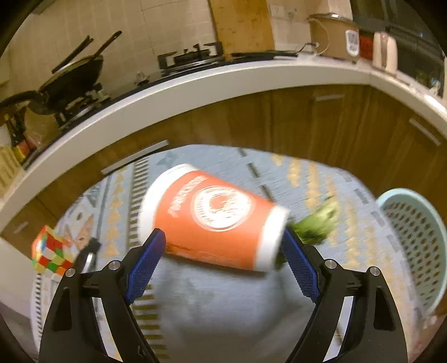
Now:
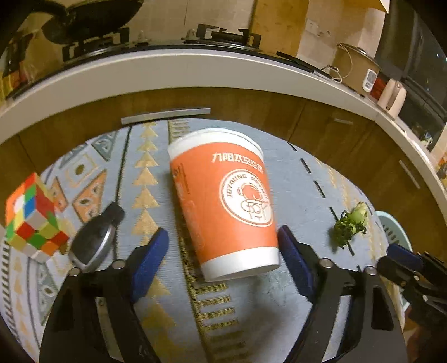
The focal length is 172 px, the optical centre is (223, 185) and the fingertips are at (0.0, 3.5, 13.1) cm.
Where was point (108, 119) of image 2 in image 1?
[93, 173]
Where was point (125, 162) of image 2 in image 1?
[103, 207]
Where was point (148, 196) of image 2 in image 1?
[114, 230]
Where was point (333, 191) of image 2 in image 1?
[290, 191]
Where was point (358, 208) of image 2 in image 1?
[321, 208]
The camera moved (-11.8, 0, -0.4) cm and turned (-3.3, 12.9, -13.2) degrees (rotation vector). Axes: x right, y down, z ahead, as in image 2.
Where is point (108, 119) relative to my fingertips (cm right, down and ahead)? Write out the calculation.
In image 1: (93, 173)
Lens distortion: too large to triangulate
Depth by eye ~ 20.4 cm
Right of the camera ~ -17.3 cm
Down from the camera ~ -9.9 cm
Offset = (right, down, depth) - fingertips = (-17.3, -9.9, 20.4) - (0.0, 3.5, 13.1) = (-17.3, -13.4, 7.3) cm
If I closed now, would that point be between the fingertips? no
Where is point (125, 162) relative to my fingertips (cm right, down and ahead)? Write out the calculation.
In image 1: (103, 207)
Lens distortion: too large to triangulate
Depth by eye ~ 17.8 cm
Right of the camera ~ -11.6 cm
Down from the camera ~ -2.6 cm
Offset = (right, down, depth) - fingertips = (-11.6, -2.6, 17.8) - (0.0, 3.5, 13.1) = (-11.6, -6.1, 4.7) cm
If I closed now, would that point be between the fingertips? no
